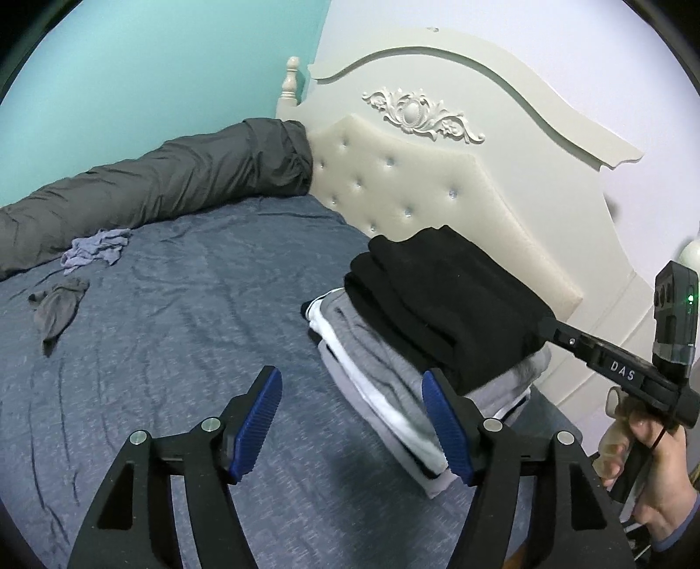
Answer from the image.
**Question:** What depth does the camera see the surface at (420, 174) at?
Options: 22 inches | 48 inches | 103 inches
**Answer:** 22 inches

**Question:** Which is nearest the camera out of the surface at (432, 163) and the surface at (567, 237)?
Options: the surface at (567, 237) | the surface at (432, 163)
**Answer:** the surface at (567, 237)

**Question:** I want to know how far the surface at (519, 214) is from the camera.
Options: 10 inches | 6 inches | 28 inches | 17 inches
**Answer:** 17 inches

**Question:** Measure the surface at (519, 214) to the surface at (432, 163), straight line.
Options: 4 inches | 9 inches
**Answer:** 9 inches

**Question:** How much more remote from the camera is the surface at (275, 320) than the surface at (348, 332)?
Options: 5 inches | 8 inches
**Answer:** 5 inches

